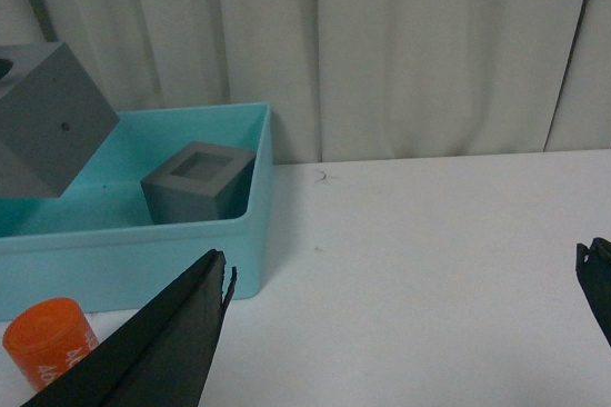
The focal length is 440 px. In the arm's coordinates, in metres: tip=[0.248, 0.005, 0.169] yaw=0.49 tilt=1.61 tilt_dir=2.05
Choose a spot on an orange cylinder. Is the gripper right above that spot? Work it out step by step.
Orange cylinder: pixel (50, 337)
Going straight down, the gripper lands: below the picture
Offset right in the picture ≈ -0.212 m
Offset up in the picture ≈ 0.122 m
Picture right, in the arm's axes = (cos(yaw), sin(yaw)) = (cos(0.49), sin(0.49)) = (0.882, 0.471)
Picture up, in the arm's axes = (-sin(yaw), cos(yaw)) = (-0.471, 0.882)
Move = offset right × picture right + offset up × picture up = -0.212 × (0.882, 0.471) + 0.122 × (-0.471, 0.882) = (-0.244, 0.008) m
New position = tip + move = (0.248, 0.005) + (-0.244, 0.008) = (0.004, 0.013) m
Length of the move = √((-0.244)² + 0.008²) = 0.244 m
Lined up (within 0.02 m)? 0.244 ≥ 0.02, so no
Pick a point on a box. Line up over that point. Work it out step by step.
Box: pixel (89, 246)
Going straight down, the gripper lands: below the picture
Offset right in the picture ≈ -0.225 m
Offset up in the picture ≈ 0.203 m
Picture right, in the arm's axes = (cos(yaw), sin(yaw)) = (cos(0.49), sin(0.49)) = (0.882, 0.471)
Picture up, in the arm's axes = (-sin(yaw), cos(yaw)) = (-0.471, 0.882)
Move = offset right × picture right + offset up × picture up = -0.225 × (0.882, 0.471) + 0.203 × (-0.471, 0.882) = (-0.294, 0.073) m
New position = tip + move = (0.248, 0.005) + (-0.294, 0.073) = (-0.046, 0.078) m
Length of the move = √((-0.294)² + 0.073²) = 0.303 m
Lined up before the move (within 0.02 m)? 0.303 ≥ 0.02, so no
